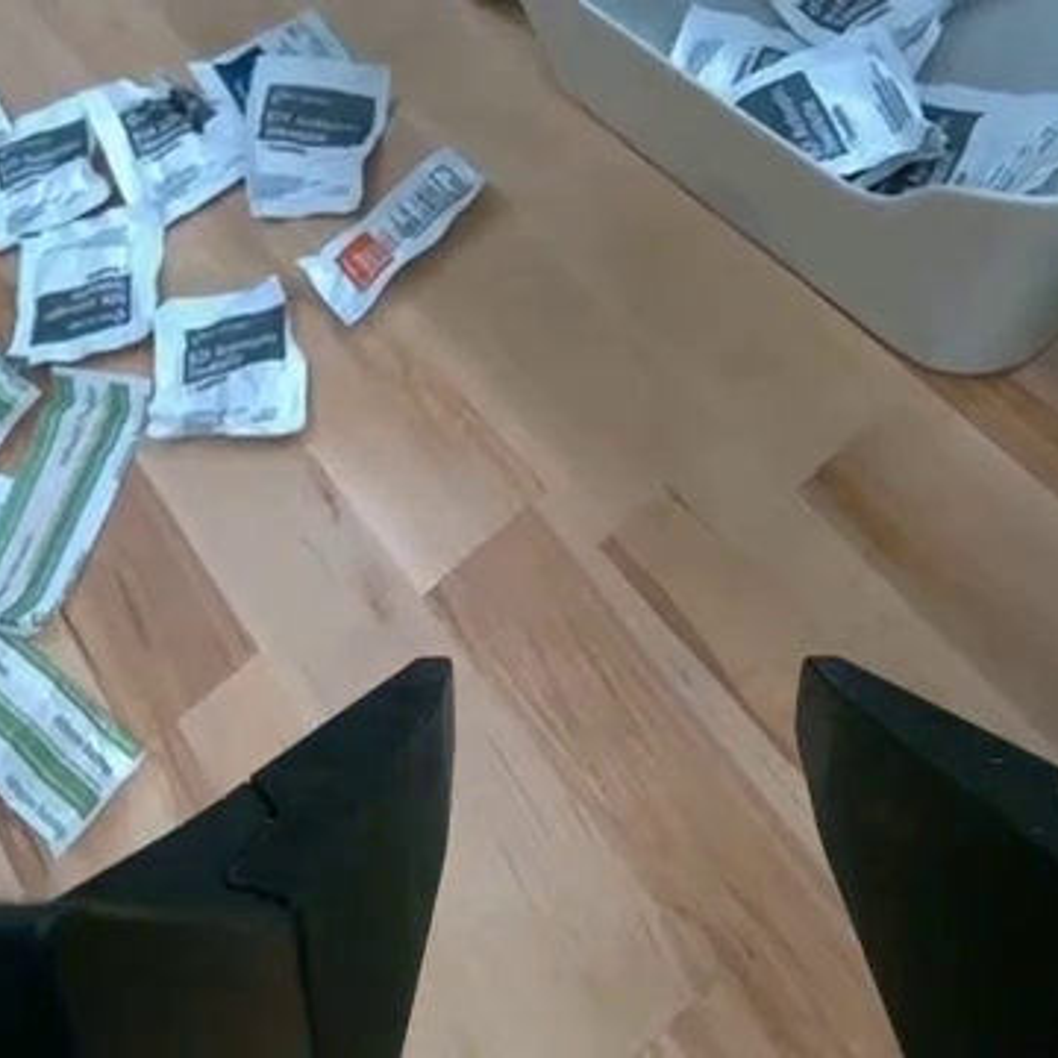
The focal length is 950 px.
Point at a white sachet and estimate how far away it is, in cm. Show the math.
Location: (318, 101)
Edge pixels: (251, 136), (380, 136)
Size in the image = 380 - 251 = 129 px
Actual size ≈ 4.4 cm
Distance = focal length × actual size / size in the image = 950 × 4.4 / 129 = 32.4 cm
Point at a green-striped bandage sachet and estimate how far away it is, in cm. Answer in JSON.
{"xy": [24, 562], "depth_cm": 28.4}
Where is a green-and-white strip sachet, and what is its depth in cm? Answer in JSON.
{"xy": [19, 721], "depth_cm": 26.8}
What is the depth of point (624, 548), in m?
0.246
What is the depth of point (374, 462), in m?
0.271
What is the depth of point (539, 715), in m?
0.236
